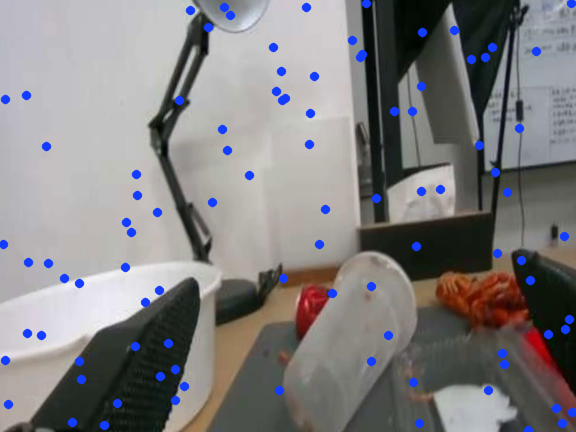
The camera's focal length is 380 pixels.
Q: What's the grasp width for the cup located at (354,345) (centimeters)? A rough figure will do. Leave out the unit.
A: 8
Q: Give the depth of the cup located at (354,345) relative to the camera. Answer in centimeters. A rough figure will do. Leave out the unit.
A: 30
